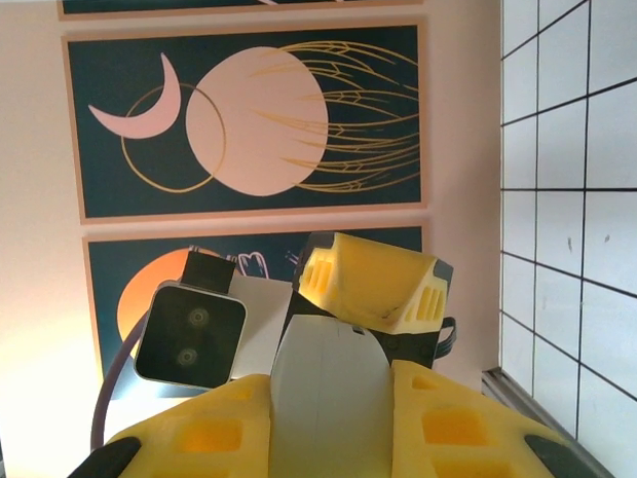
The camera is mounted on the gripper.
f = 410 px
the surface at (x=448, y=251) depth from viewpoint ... 73.8 cm.
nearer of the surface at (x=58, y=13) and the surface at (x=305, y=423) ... The surface at (x=305, y=423).
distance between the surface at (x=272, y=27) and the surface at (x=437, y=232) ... 46.4 cm.
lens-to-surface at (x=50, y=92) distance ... 71.6 cm.
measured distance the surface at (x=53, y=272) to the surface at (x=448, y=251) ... 73.3 cm.
